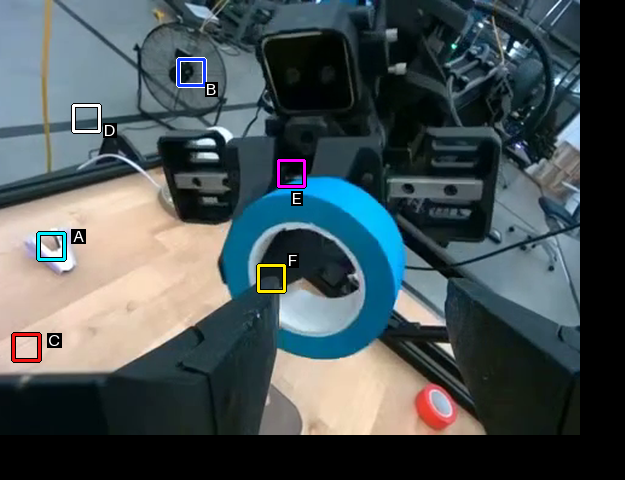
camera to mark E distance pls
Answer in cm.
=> About 21.1 cm.
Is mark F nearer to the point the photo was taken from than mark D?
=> yes
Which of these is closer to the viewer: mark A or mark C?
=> Mark C is closest.
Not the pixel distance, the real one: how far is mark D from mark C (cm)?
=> Straight line: 225.8 cm.
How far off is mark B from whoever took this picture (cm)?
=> Roughly 262.5 cm.
